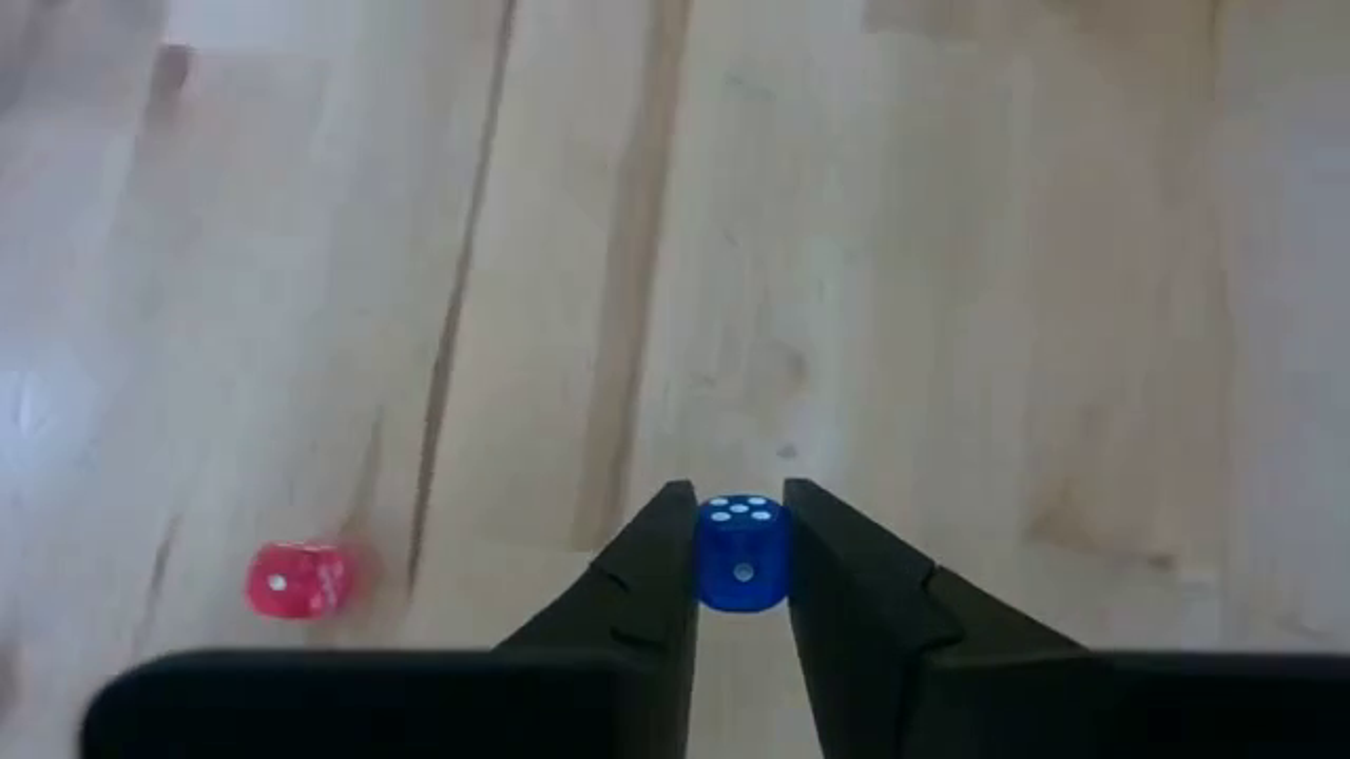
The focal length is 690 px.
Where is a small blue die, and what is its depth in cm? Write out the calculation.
Pixel: (739, 553)
Endpoints: (741, 613), (745, 495)
Size in pixels = √((745 - 741)² + (613 - 495)²) = 118 px
True size ≈ 1.7 cm
Distance = focal length × true size / size in pixels = 690 × 1.7 / 118 = 9.9 cm
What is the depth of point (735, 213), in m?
0.161
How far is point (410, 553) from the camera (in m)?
0.148
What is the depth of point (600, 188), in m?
0.163
